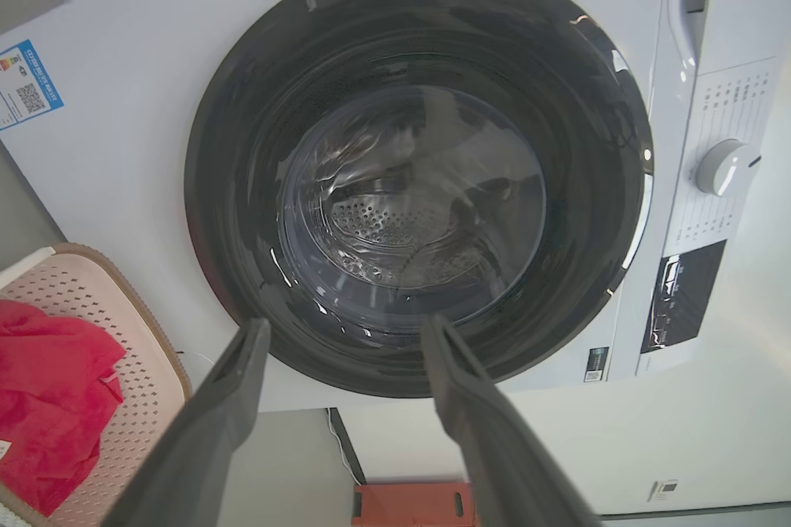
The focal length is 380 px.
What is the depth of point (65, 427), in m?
0.395
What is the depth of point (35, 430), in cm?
36.6
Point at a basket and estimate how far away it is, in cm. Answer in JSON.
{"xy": [66, 279], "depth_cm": 42.4}
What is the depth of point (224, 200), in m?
0.420
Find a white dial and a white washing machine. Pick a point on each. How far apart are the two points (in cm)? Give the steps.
White dial: pixel (729, 165), depth ≈ 36.3 cm
White washing machine: pixel (341, 167), depth ≈ 44.3 cm
Gap across the image ≈ 39.0 cm
Depth gap = 44.3 − 36.3 = 8.0 cm
Distance = √(gap across the image² + depth gap²) = √(39.0² + 8.0²) = 39.8 cm
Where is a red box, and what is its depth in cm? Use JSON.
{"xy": [415, 516], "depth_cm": 145.7}
